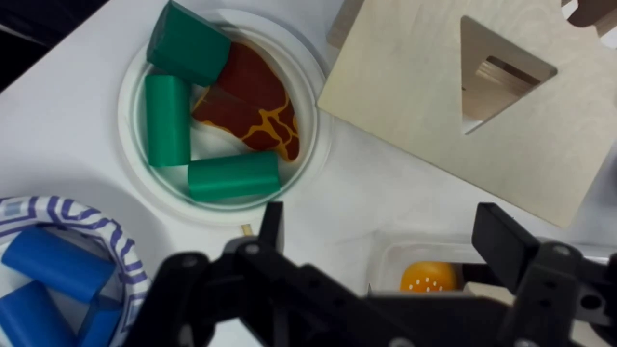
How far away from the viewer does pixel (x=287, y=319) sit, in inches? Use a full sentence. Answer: The camera sees pixel (x=287, y=319) at a depth of 3.8 in.
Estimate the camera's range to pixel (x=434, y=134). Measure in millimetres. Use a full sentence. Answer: Pixel (x=434, y=134) lies at roughly 158 mm from the camera.
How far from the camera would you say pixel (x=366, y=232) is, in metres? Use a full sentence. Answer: The camera sees pixel (x=366, y=232) at a depth of 0.282 m.
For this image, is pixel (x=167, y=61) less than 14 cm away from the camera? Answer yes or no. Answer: No.
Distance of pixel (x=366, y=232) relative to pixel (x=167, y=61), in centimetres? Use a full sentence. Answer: Between pixel (x=167, y=61) and pixel (x=366, y=232), the distance is 18.6 cm.
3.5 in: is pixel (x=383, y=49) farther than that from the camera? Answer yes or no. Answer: Yes.
